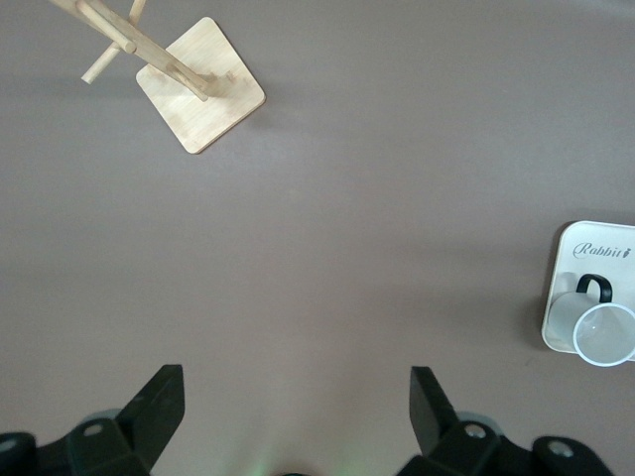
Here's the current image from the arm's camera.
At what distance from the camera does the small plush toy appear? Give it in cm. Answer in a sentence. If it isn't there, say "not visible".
not visible
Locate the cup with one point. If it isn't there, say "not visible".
(600,332)
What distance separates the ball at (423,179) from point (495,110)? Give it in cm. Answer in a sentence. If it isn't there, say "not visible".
not visible
